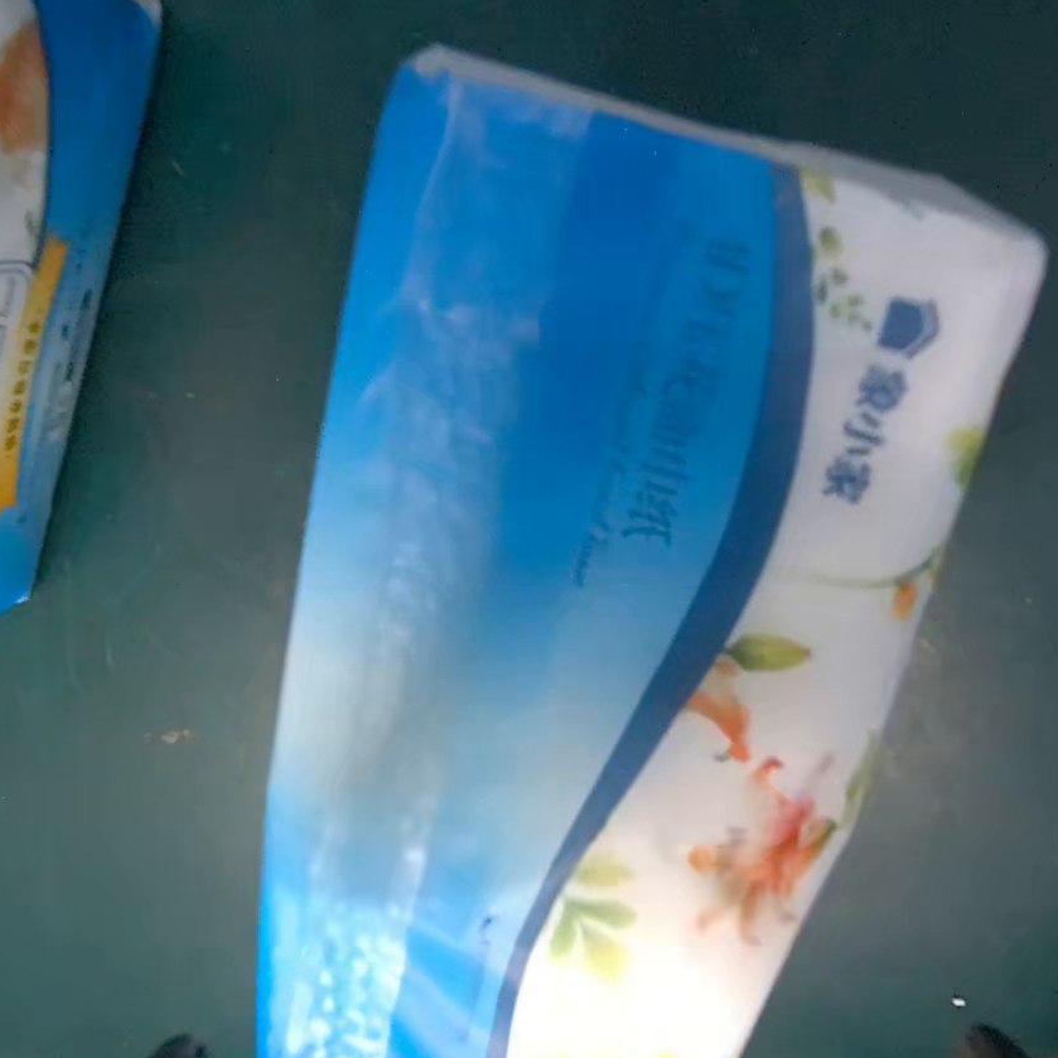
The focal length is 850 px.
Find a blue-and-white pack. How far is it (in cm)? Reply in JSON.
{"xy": [679, 334], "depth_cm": 8.3}
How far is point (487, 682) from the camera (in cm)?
9.7
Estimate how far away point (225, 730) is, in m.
0.21
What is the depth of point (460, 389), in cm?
8.9
